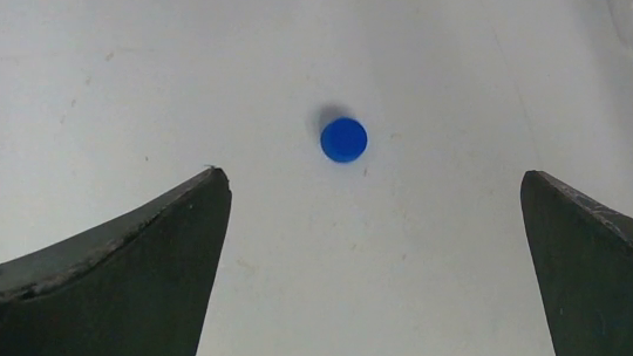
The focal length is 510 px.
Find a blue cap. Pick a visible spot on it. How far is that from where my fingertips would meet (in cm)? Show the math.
Where the fingertips would meet: at (371, 184), depth ~ 14.9 cm
Blue cap: at (344, 135), depth ~ 33.7 cm
Ahead = object depth - fingertip depth = 33.7 - 14.9 = 18.8 cm
Right of the fingertips ~ -2.1 cm
Down from the fingertips ~ -1.0 cm
Straight-line distance = sqrt(ahead**2 + right**2 + down**2) = sqrt(18.8**2 + (-2.1)**2 + (-1.0)**2) = 18.9 cm
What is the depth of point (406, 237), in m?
0.34
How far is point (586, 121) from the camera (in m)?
0.44
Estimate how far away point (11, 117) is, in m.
0.28
